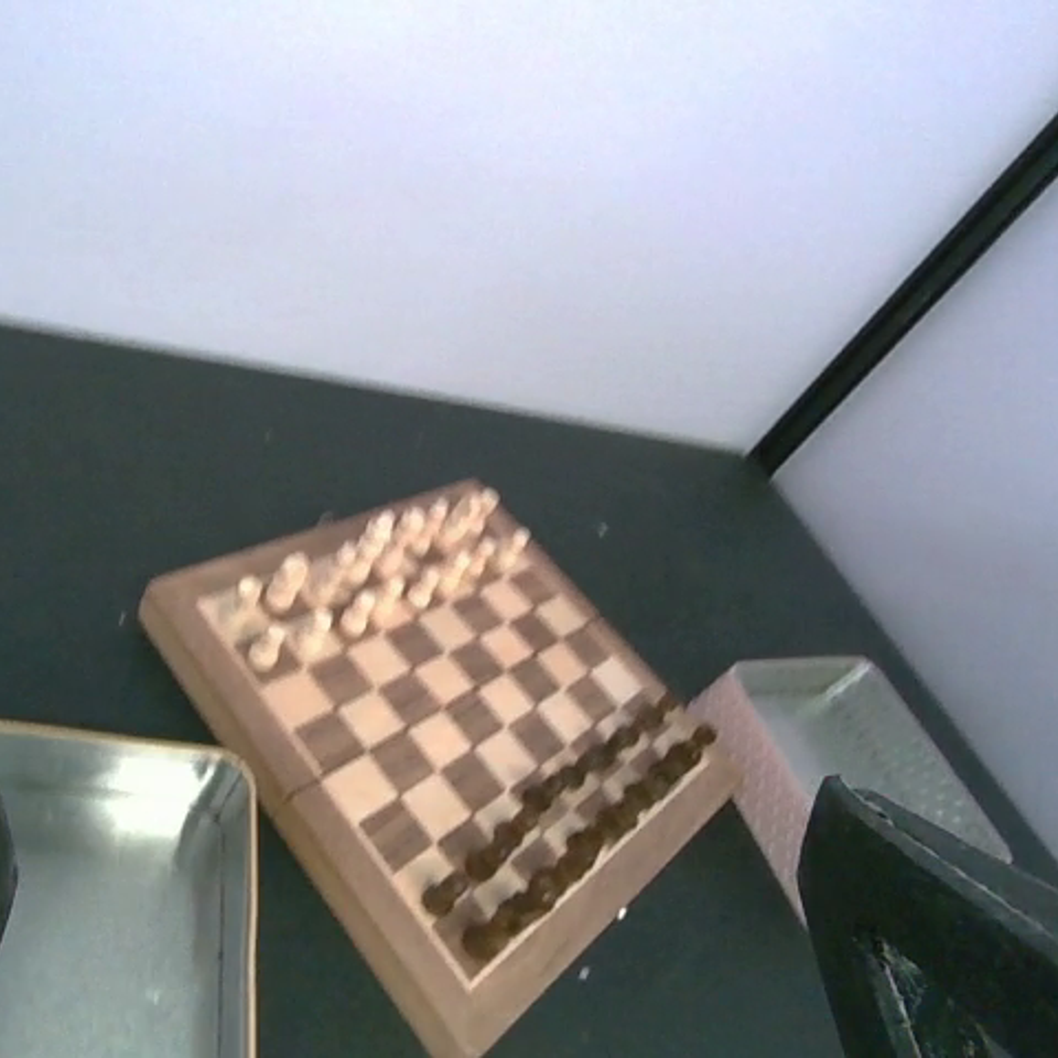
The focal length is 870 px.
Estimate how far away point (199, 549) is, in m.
0.540
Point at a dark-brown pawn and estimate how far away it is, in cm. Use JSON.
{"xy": [448, 891], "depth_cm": 40.6}
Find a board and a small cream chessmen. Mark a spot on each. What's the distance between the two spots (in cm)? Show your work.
Board: at (393, 737), depth ≈ 47.3 cm
Small cream chessmen: at (265, 649), depth ≈ 46.4 cm
Offset across the image ≈ 8.4 cm
Depth offset = 47.3 - 46.4 = 0.9 cm
Total distance = √(offset across the image² + depth offset²) = √(8.4² + 0.9²) = 8.4 cm
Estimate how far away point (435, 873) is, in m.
0.428
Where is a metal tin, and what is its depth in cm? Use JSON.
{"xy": [124, 959], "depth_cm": 36.4}
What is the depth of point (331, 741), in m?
0.454
